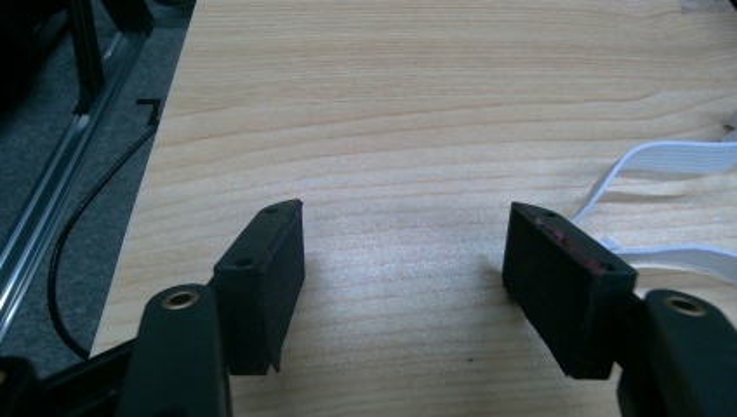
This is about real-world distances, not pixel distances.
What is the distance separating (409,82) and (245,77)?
0.064 meters

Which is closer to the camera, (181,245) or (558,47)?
(181,245)

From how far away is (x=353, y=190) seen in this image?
0.123m

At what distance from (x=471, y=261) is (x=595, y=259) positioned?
0.147ft

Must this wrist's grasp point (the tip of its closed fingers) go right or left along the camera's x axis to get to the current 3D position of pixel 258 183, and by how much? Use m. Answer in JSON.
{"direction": "left", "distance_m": 0.046}

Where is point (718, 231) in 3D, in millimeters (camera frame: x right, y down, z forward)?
(107, 7, 115)

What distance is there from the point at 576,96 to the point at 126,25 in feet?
5.990

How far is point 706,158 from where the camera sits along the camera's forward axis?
0.389 ft

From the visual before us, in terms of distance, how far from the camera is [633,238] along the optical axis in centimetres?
11.4

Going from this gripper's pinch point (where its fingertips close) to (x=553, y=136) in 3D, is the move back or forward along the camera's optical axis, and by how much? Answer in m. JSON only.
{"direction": "forward", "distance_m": 0.021}

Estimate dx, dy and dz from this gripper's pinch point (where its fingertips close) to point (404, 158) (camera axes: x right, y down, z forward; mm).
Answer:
(2, -24, 15)

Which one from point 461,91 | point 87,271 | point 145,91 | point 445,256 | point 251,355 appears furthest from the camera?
point 145,91

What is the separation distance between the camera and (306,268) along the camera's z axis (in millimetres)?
110

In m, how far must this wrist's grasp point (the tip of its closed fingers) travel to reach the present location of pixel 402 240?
0.002

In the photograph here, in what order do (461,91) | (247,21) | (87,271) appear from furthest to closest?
(87,271) → (247,21) → (461,91)

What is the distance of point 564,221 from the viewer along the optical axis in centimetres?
8.3

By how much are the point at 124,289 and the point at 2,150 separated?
150.6 centimetres

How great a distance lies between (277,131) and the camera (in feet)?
0.441

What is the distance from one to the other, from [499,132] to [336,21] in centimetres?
8.8

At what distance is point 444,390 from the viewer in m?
0.095

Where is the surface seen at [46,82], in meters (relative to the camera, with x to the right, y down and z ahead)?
(-1.123, -0.441, 1.303)

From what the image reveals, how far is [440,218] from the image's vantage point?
0.118 m

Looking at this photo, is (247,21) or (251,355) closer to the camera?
(251,355)

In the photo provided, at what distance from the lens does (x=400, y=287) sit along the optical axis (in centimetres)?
10.7

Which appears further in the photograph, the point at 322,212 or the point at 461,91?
the point at 461,91

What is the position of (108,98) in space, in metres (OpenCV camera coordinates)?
(-0.900, -0.384, 1.294)

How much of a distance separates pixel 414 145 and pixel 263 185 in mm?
53
